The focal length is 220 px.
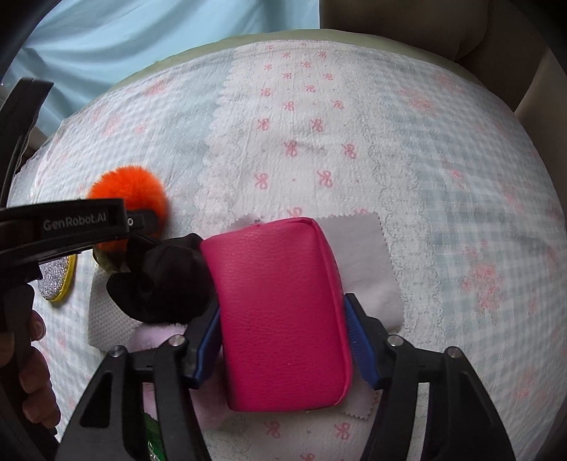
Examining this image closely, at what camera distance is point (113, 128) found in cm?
21.0

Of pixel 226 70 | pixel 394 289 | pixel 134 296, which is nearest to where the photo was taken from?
pixel 134 296

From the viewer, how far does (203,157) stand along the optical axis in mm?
170

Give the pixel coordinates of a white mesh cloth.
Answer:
(106, 319)

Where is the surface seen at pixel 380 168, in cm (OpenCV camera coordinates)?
(7.5, -5.7, 15.1)

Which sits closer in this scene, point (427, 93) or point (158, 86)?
point (427, 93)

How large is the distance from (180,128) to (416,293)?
257mm

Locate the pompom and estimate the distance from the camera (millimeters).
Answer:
(130, 187), 116 millimeters

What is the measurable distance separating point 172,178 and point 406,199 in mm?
191

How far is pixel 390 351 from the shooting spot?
6.7 cm

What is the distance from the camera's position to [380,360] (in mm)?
65

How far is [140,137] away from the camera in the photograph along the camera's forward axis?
192mm

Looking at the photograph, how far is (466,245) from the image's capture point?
4.95 inches

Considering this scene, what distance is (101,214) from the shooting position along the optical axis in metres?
0.072

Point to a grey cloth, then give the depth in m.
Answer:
(368, 262), 0.131 m

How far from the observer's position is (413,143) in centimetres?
15.6

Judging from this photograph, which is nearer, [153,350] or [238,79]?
[153,350]

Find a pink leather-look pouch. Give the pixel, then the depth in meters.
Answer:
[279, 312], 0.091 meters

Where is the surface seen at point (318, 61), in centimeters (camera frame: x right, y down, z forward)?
(4.4, -22.8, 20.2)

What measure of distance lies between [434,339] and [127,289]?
0.623ft

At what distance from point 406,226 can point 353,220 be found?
40 millimetres
